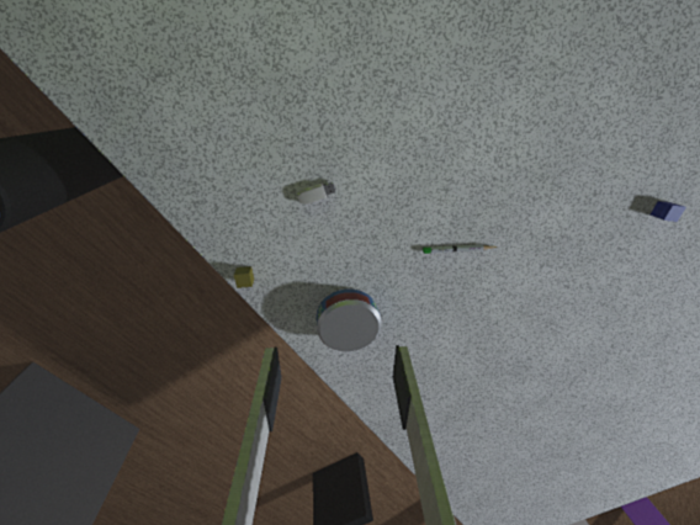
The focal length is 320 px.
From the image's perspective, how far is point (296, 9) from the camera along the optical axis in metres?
0.282

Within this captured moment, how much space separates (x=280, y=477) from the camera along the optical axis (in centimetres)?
201.6

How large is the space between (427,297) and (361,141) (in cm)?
22.9

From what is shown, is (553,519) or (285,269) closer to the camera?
(285,269)

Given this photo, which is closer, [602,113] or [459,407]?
[602,113]

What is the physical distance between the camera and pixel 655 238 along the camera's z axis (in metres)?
0.451

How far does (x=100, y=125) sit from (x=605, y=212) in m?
0.586

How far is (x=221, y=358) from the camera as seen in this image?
151.1 centimetres

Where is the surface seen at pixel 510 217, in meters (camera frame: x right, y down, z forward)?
(0.199, -0.056, 0.408)

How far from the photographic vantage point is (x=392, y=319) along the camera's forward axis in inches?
18.21

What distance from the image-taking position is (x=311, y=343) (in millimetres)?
465

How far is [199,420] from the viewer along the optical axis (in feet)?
5.556

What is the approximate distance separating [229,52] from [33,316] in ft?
5.335

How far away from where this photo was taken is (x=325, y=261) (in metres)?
0.406

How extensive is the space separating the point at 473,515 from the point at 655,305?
61.0 centimetres

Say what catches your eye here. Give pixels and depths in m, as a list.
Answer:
- can [348, 319]: 0.409 m
- USB stick [316, 192]: 0.352 m
- block [244, 276]: 0.380 m
- pencil [456, 248]: 0.411 m

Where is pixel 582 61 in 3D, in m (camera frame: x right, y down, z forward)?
(0.234, -0.205, 0.334)
